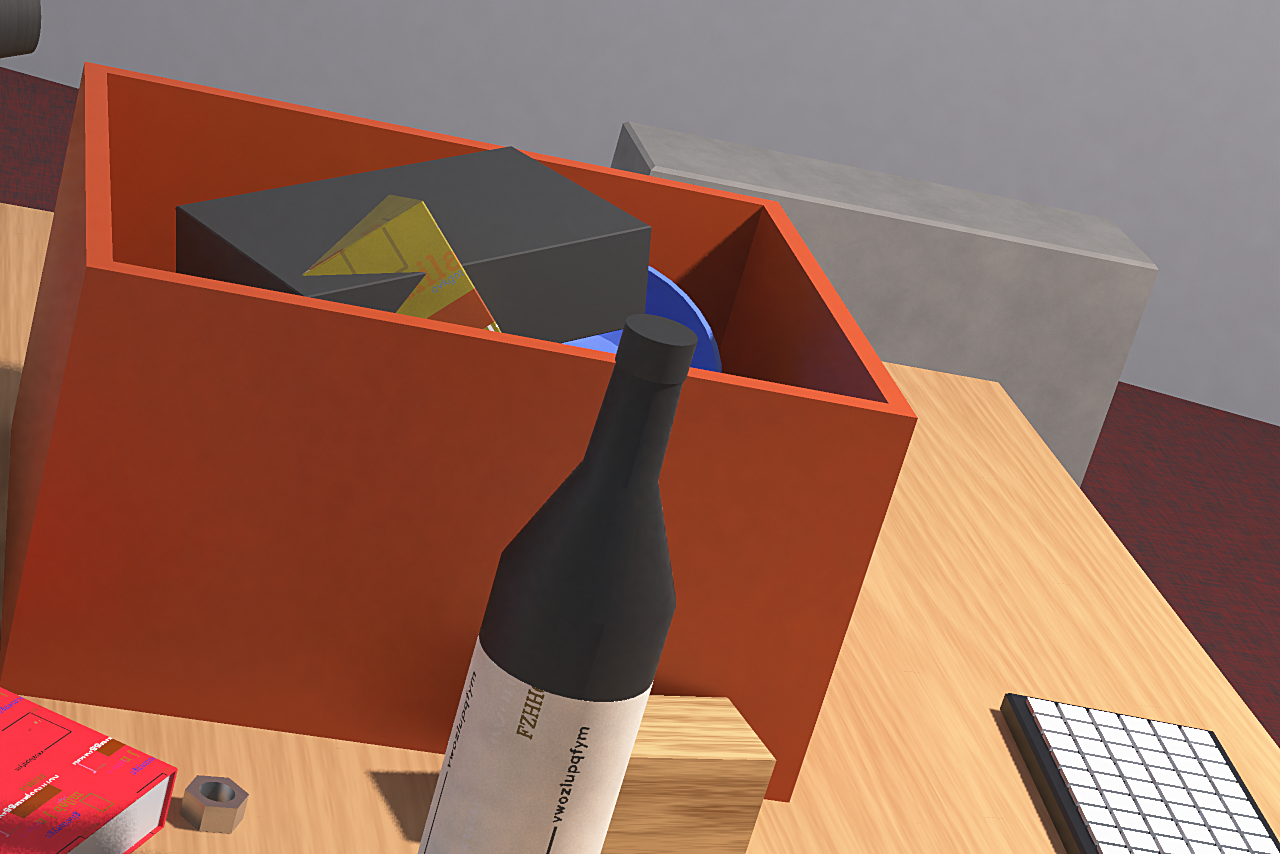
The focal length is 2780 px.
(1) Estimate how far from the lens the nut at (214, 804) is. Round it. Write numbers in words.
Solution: One hundred twenty-five centimetres.
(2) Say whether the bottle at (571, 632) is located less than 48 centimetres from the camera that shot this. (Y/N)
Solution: N.
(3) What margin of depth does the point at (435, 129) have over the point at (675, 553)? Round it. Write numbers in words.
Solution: Three hundred thirty-one centimetres.
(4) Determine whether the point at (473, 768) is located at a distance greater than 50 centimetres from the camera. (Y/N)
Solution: Y.
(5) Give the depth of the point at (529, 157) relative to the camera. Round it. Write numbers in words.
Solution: One hundred fifty centimetres.
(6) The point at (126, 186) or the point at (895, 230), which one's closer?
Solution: The point at (126, 186).
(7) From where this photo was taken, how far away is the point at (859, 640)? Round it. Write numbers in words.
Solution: One hundred sixty-two centimetres.
